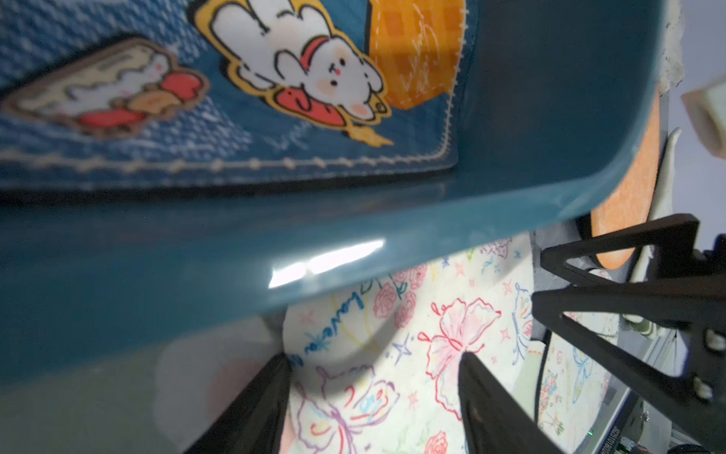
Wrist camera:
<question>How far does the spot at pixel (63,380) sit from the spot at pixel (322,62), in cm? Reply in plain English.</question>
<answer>Measured in 3D, the distance from the spot at pixel (322,62) to the spot at pixel (63,380) is 11.2 centimetres.</answer>
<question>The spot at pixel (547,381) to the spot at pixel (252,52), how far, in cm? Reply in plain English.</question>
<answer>The spot at pixel (547,381) and the spot at pixel (252,52) sit about 26.9 centimetres from each other.</answer>
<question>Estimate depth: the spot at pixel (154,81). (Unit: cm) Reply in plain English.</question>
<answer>Along the camera's viewing axis, the spot at pixel (154,81) is 6.2 centimetres out.</answer>
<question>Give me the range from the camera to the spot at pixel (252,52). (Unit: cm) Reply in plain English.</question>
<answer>The spot at pixel (252,52) appears at a camera distance of 7.3 centimetres.</answer>
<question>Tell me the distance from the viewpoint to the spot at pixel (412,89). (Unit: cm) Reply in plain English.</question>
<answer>The camera is separated from the spot at pixel (412,89) by 10.2 centimetres.</answer>
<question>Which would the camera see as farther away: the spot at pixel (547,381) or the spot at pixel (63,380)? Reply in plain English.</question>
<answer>Of the spot at pixel (547,381) and the spot at pixel (63,380), the more distant from the viewpoint is the spot at pixel (547,381).</answer>
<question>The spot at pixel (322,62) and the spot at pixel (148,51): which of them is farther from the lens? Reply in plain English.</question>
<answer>Comparing how far the spot at pixel (322,62) and the spot at pixel (148,51) are from the camera, the farther is the spot at pixel (322,62).</answer>
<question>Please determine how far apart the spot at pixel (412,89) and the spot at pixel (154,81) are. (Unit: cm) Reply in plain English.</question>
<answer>The Euclidean distance from the spot at pixel (412,89) to the spot at pixel (154,81) measures 8.2 centimetres.</answer>
